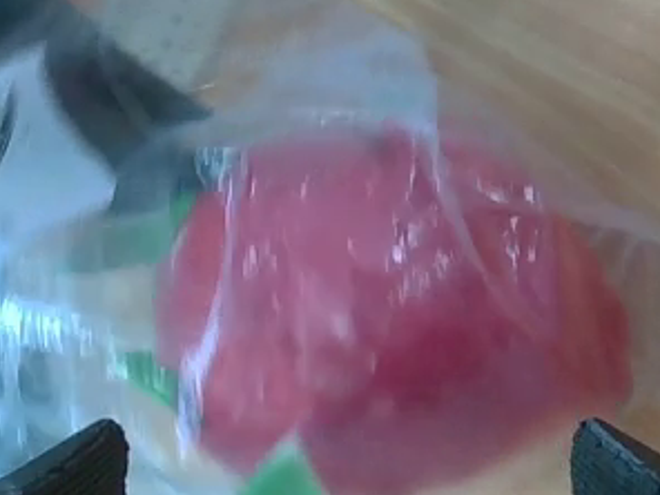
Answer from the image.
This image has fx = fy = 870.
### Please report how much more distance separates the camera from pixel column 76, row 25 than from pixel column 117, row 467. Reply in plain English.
3.1 centimeters.

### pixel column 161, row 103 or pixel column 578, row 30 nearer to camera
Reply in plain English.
Pixel column 161, row 103 is nearer.

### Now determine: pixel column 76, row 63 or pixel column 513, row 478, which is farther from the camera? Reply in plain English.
Pixel column 513, row 478, I'd say.

